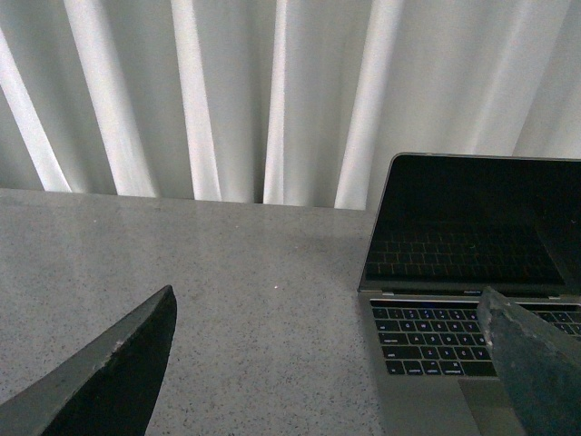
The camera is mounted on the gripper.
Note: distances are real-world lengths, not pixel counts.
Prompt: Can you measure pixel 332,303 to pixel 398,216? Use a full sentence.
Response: Pixel 332,303 and pixel 398,216 are 0.146 metres apart.

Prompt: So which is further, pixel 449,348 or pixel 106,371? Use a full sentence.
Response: In this photo, of pixel 449,348 and pixel 106,371, the more distant one is pixel 449,348.

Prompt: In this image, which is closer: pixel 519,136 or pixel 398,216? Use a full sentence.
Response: When pixel 519,136 and pixel 398,216 are compared by distance to the camera, the closer is pixel 398,216.

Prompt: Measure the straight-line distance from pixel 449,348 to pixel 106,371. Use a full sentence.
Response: The estimated distance from pixel 106,371 to pixel 449,348 is 0.407 metres.

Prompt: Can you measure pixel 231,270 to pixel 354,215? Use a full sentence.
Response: The direct distance between pixel 231,270 and pixel 354,215 works out to 0.252 metres.

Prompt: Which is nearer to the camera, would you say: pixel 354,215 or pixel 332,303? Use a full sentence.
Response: Comparing pixel 354,215 with pixel 332,303, the nearer to the camera is pixel 332,303.

